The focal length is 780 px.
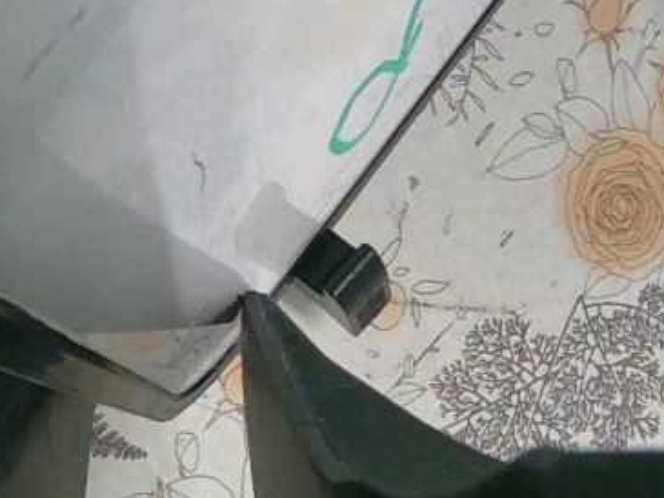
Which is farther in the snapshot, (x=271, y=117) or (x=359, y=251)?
(x=359, y=251)

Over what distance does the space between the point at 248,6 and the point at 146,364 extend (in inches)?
2.50

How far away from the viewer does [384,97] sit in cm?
14.7

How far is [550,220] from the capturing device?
22.6cm

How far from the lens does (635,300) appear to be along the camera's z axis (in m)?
0.239

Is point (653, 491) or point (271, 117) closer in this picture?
point (653, 491)

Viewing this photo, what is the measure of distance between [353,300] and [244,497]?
61mm

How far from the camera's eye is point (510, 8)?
0.217 m

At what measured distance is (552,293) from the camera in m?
0.227

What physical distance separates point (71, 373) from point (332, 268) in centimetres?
8.3

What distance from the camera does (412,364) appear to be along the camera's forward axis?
0.689 ft

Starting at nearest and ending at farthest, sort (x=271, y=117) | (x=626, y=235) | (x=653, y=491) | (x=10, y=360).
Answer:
(x=653, y=491) → (x=10, y=360) → (x=271, y=117) → (x=626, y=235)

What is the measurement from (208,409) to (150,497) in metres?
0.024

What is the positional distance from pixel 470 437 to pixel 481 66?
0.321ft

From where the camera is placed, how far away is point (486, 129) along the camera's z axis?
0.707ft

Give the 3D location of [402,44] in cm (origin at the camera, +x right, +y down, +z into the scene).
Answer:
(1.1, -3.5, 13.5)

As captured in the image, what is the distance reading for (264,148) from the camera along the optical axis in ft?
0.336

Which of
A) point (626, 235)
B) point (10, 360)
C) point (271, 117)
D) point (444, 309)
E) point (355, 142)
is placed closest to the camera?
point (10, 360)

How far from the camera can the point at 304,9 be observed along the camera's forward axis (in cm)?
8.6

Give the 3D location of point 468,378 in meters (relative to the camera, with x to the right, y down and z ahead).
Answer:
(0.034, 0.034, 0.217)

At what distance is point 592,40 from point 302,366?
160 millimetres

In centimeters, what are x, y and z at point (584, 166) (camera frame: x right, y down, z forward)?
(6.8, -2.3, 22.9)

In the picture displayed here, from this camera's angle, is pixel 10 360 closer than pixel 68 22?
No
